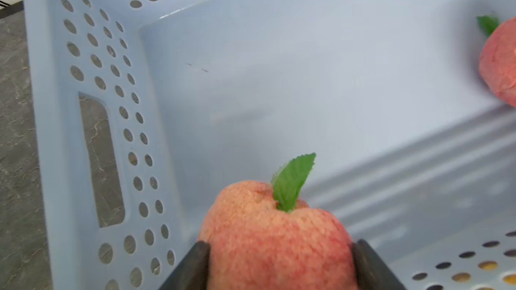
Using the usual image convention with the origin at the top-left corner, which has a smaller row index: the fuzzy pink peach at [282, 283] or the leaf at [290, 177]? The leaf
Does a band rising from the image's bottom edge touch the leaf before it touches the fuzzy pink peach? No
